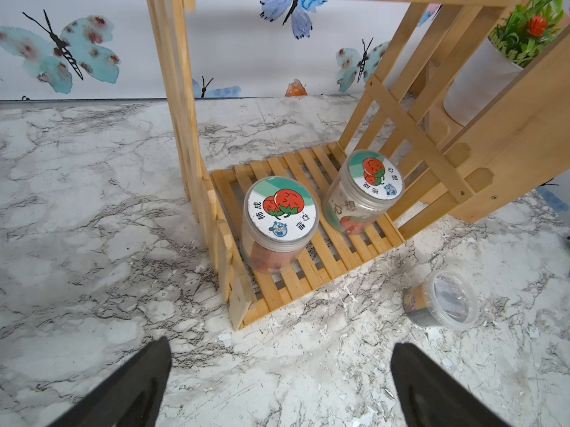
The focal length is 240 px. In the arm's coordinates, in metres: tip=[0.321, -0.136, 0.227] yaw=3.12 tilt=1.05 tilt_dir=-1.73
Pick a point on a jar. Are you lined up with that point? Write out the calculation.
Jar: pixel (368, 185)
Spot straight below the gripper: (239, 370)
Gap right in the image ≈ 0.134 m
Gap up in the image ≈ 0.181 m
Image right, in the arm's axes = (cos(yaw), sin(yaw)) = (cos(3.12), sin(3.12)) = (-1.000, 0.022)
Image up, in the arm's axes = (-sin(yaw), cos(yaw)) = (-0.022, -1.000)
Move = gap right × image right + gap up × image up = 0.134 × (-1.000, 0.022) + 0.181 × (-0.022, -1.000) = (-0.138, -0.178) m
Target = tip + move = (0.321, -0.136) + (-0.138, -0.178) = (0.183, -0.314) m
Distance to move = √((-0.138)² + (-0.178)²) = 0.225 m
Lined up (within 0.02 m)? 0.225 ≥ 0.02, so no
